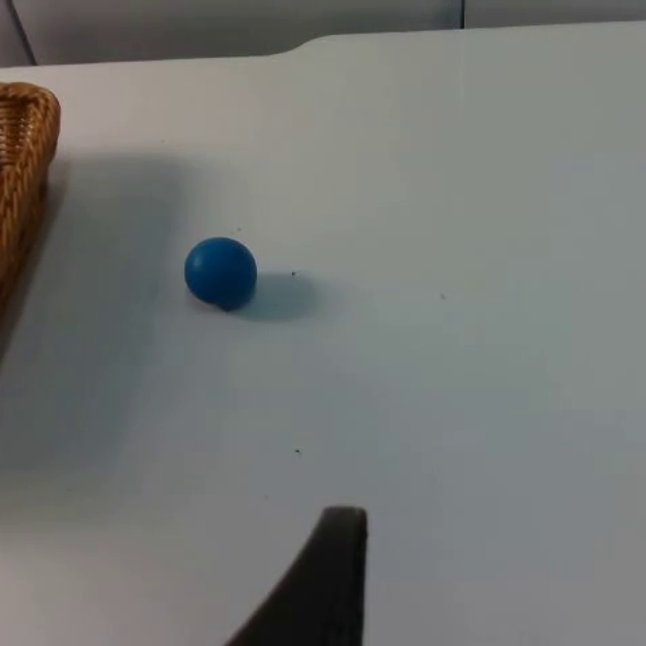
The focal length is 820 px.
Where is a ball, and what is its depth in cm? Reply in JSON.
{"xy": [221, 273], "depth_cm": 49.0}
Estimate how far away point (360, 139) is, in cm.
63.8
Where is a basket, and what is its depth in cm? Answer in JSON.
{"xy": [3, 202], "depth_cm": 49.8}
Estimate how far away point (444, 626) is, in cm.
38.0
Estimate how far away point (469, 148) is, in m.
0.625
